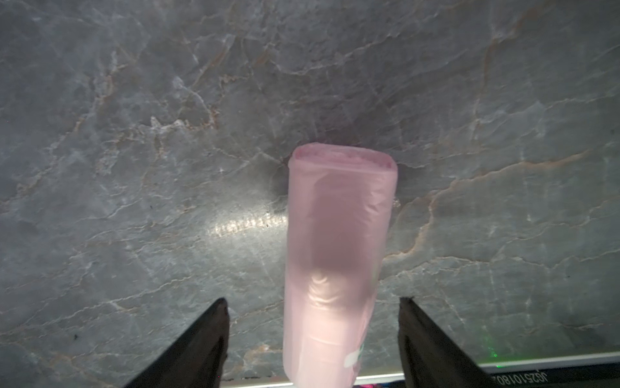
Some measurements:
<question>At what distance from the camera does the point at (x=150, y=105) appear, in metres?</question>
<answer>0.116 metres.</answer>
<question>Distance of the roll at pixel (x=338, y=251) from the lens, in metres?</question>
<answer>0.091 metres.</answer>
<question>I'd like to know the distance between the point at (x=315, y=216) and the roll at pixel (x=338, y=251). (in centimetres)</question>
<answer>1.8 centimetres.</answer>
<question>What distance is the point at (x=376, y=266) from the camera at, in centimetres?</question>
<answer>9.8 centimetres.</answer>
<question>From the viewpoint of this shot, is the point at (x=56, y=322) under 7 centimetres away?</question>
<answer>Nope.</answer>
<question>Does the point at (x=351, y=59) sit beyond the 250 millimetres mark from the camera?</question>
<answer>Nope.</answer>
